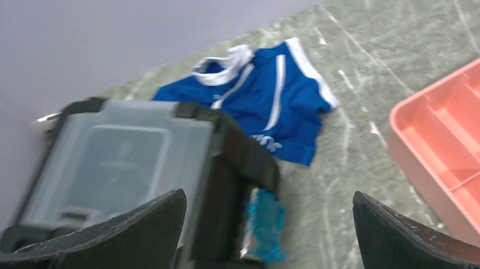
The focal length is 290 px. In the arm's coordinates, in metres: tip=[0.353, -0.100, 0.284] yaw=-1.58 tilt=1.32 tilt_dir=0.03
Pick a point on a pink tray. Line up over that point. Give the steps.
Pink tray: pixel (478, 140)
Spot straight below the gripper: (303, 258)
Offset right in the picture ≈ 0.250 m
Offset up in the picture ≈ 0.154 m
Picture right, in the arm's axes = (cos(yaw), sin(yaw)) = (cos(-1.58), sin(-1.58)) = (-0.009, -1.000)
Picture up, in the arm's axes = (-sin(yaw), cos(yaw)) = (1.000, -0.009)
Move = offset right × picture right + offset up × picture up = 0.250 × (-0.009, -1.000) + 0.154 × (1.000, -0.009) = (0.152, -0.251) m
New position = tip + move = (0.353, -0.100) + (0.152, -0.251) = (0.505, -0.351) m
Length of the move = √(0.152² + (-0.251)²) = 0.293 m
Already lined up (within 0.02 m)? 0.293 ≥ 0.02, so no
